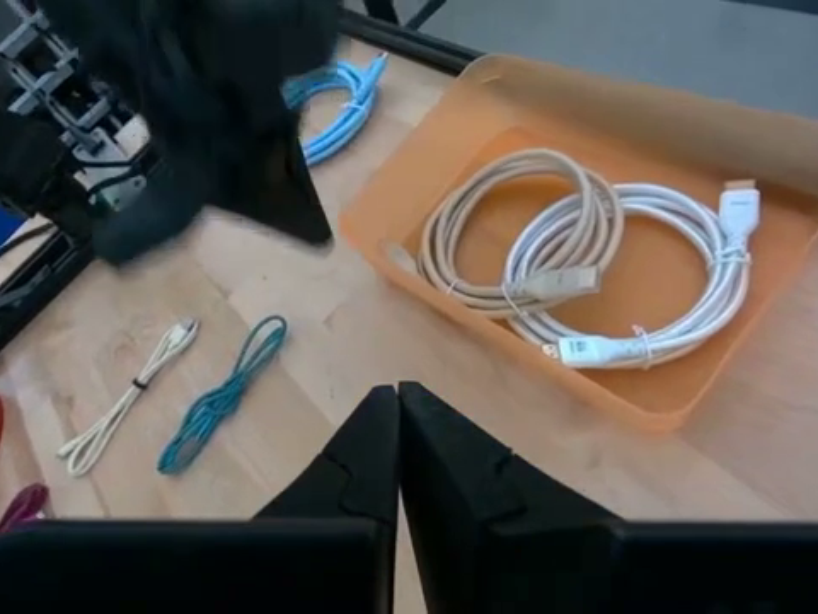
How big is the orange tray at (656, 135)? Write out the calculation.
Physical size ≈ 26.1 cm
Edges: (447, 93), (772, 299)
Apparent size = sqrt((772 - 447)^2 + (299 - 93)^2) = 385 px
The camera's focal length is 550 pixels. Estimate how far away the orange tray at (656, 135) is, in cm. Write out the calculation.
Distance from the camera = focal length * physical size / apparent size = 550 * 26.1 / 385 = 37.3 cm
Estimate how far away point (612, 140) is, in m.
0.41
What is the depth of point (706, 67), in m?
1.45
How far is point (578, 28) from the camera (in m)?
1.72
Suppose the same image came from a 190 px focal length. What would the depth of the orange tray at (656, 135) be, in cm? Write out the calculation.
Distance from the camera = focal length * physical size / apparent size = 190 * 26.1 / 385 = 12.9 cm
